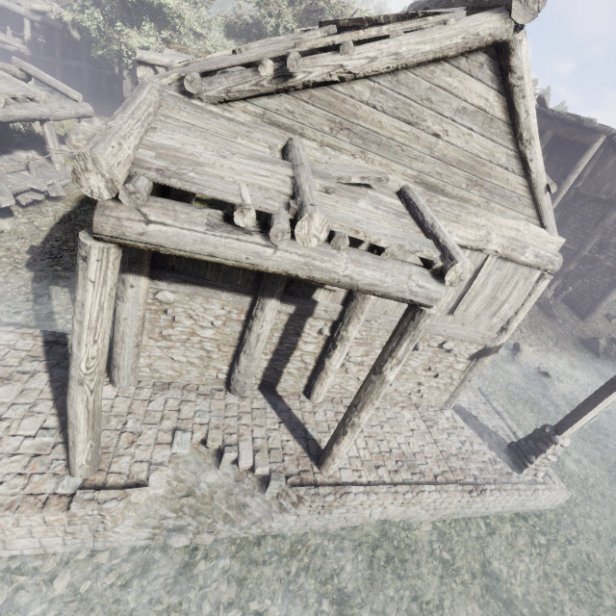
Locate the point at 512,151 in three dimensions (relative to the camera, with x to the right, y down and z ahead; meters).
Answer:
(3.82, -2.92, 5.75)

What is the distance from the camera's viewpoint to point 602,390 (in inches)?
307

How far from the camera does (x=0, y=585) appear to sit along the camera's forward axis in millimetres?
4887

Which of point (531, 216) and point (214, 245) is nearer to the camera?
point (214, 245)

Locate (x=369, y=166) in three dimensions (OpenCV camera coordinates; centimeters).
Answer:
(110, -253, 552)

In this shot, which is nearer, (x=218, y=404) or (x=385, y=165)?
(x=385, y=165)

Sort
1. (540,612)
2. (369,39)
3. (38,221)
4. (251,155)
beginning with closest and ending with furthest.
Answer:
(251,155)
(369,39)
(540,612)
(38,221)

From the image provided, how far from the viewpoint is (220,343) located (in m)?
7.11

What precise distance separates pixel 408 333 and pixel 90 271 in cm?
440

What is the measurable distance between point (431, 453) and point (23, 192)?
1635 cm

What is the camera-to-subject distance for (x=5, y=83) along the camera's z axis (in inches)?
421

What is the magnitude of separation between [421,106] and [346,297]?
3809 mm

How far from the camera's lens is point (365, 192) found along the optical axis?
5.13 meters

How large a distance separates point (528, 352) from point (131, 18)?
30.3 metres

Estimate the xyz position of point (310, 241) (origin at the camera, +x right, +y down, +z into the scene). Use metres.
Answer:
(0.03, -0.82, 3.76)

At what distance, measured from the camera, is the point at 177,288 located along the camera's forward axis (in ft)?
20.1

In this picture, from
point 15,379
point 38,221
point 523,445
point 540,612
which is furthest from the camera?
point 38,221

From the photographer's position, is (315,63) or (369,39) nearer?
(315,63)

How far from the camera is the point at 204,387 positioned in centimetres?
769

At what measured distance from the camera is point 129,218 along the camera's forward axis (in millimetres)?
3166

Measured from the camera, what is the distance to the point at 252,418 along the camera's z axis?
7.45m

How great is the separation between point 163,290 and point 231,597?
19.3 feet

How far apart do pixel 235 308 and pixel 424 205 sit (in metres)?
4.19
